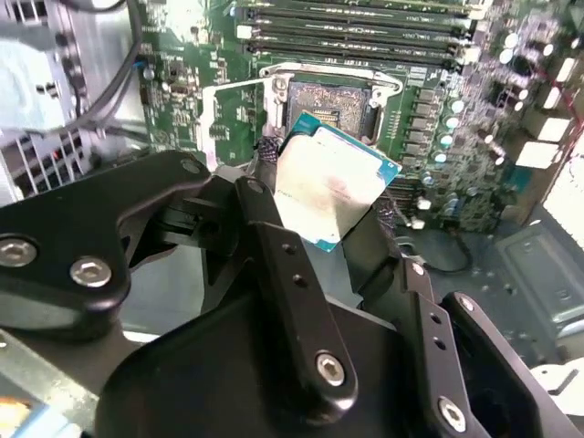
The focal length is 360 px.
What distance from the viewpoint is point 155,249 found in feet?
0.33

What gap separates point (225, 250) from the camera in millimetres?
110

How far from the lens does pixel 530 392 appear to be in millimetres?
83

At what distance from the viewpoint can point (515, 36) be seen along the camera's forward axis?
0.23 meters

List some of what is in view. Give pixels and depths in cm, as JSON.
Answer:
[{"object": "cpu cover", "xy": [207, 128], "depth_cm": 23.2}]

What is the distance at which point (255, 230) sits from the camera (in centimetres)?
8.9

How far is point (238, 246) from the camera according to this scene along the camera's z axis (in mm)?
95

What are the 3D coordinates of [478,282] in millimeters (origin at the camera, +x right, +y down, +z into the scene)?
(142, 49, 272)

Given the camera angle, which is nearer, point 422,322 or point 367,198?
point 422,322

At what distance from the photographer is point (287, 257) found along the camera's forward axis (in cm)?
8.2

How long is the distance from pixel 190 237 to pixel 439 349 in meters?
0.07

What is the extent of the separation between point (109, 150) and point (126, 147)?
17mm

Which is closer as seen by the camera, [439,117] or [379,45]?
[379,45]

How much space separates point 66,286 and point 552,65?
0.976 feet

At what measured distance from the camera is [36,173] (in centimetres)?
26.3

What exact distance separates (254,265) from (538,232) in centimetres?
24.9

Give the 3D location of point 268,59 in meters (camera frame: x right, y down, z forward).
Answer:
(-0.015, -0.111, 0.255)
